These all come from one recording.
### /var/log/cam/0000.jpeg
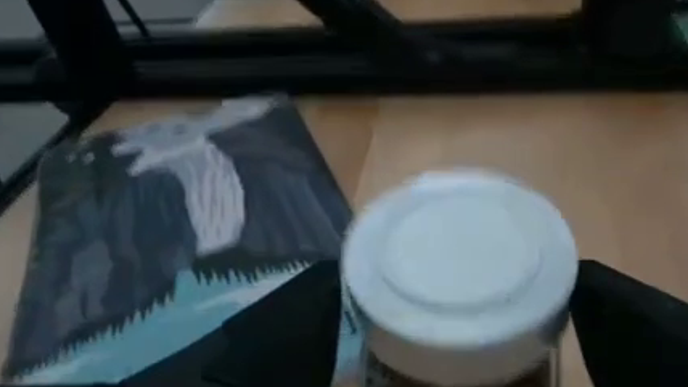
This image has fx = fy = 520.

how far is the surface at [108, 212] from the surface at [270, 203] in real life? ~88 millimetres
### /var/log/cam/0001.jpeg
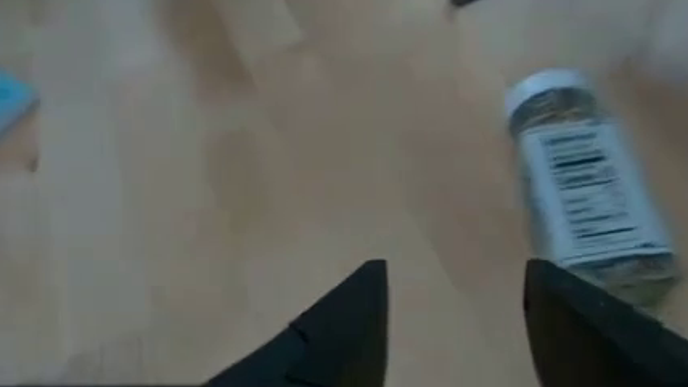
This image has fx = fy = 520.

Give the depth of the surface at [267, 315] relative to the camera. ~240 millimetres
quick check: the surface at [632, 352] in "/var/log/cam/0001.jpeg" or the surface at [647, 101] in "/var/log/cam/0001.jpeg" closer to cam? the surface at [632, 352] in "/var/log/cam/0001.jpeg"
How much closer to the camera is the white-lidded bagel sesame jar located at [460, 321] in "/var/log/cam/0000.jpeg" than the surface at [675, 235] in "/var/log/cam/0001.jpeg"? 134 millimetres
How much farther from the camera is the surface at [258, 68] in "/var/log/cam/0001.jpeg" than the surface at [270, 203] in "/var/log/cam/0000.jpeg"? 60 millimetres
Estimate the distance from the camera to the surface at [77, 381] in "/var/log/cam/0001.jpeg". ~241 millimetres
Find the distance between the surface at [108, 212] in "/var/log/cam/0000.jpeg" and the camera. ~291 millimetres
